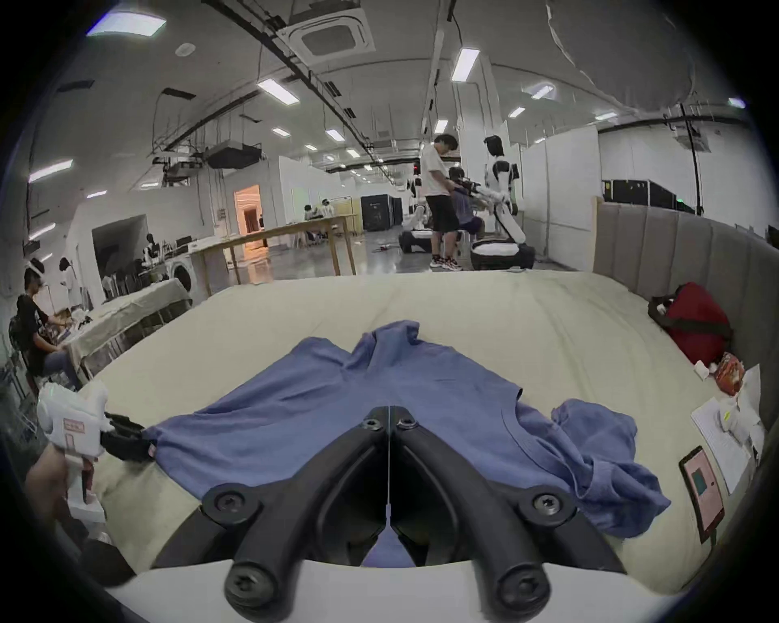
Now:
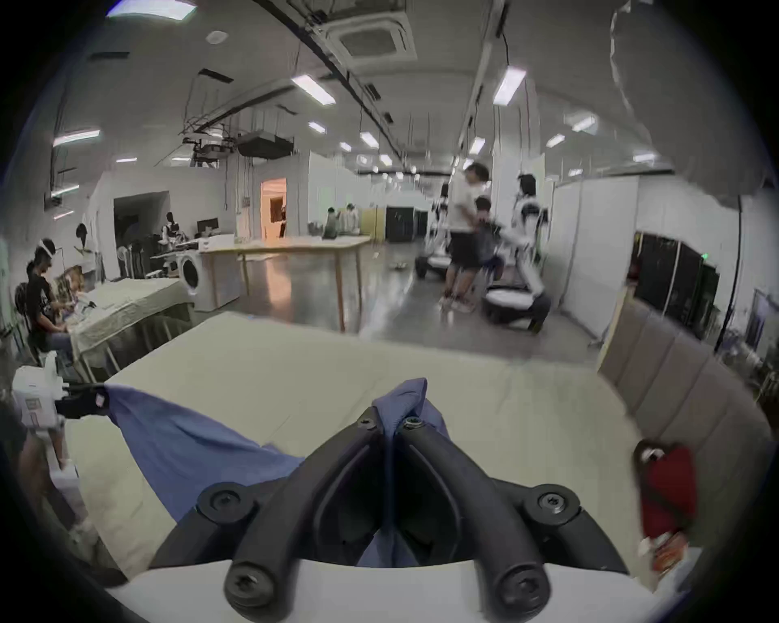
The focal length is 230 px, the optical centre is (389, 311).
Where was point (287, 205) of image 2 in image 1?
[263, 210]
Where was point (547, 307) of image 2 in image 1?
[532, 254]
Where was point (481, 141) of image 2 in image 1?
[444, 122]
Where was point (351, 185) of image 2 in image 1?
[323, 183]
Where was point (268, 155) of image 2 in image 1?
[237, 166]
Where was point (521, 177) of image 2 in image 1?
[487, 139]
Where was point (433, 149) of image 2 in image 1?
[398, 137]
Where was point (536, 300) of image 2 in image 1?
[521, 247]
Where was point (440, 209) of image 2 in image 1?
[415, 185]
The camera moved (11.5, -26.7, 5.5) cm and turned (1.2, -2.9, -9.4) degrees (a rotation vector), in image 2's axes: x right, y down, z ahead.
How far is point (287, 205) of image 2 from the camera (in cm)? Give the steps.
Match in image 1: (263, 210)
Lens distortion: too large to triangulate
Depth: about 632.5 cm
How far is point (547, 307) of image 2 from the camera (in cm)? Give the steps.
Match in image 1: (532, 254)
Lens distortion: too large to triangulate
Depth: about 194.6 cm
